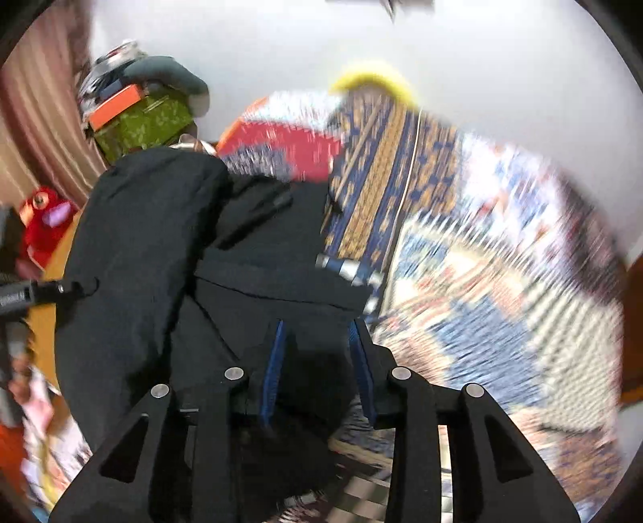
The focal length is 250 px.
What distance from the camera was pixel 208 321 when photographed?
137 mm

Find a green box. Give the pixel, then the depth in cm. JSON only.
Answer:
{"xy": [141, 121], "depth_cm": 80.2}

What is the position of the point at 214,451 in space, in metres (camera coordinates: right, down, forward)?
(-0.024, 0.044, 0.043)

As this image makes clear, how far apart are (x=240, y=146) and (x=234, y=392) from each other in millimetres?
283

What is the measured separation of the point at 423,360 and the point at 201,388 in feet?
0.448

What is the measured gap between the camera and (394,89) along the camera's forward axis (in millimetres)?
789

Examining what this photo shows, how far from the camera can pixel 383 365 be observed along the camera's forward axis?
0.265 ft

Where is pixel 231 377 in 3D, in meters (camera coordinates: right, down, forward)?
(-0.026, 0.036, 0.071)

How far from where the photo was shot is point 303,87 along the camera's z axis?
91.6cm

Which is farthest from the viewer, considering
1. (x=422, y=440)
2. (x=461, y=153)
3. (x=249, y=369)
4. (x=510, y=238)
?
(x=461, y=153)

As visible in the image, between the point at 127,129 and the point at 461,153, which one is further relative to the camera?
the point at 127,129

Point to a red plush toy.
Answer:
(44, 225)

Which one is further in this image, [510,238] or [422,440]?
[510,238]

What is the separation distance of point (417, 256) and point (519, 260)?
135 mm

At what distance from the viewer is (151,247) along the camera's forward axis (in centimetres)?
13.7

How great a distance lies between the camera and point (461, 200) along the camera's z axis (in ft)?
0.761

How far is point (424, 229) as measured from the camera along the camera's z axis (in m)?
0.227

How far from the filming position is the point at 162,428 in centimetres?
4.7

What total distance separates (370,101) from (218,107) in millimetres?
1182

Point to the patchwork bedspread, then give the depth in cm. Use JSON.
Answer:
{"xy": [482, 282], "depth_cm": 19.6}
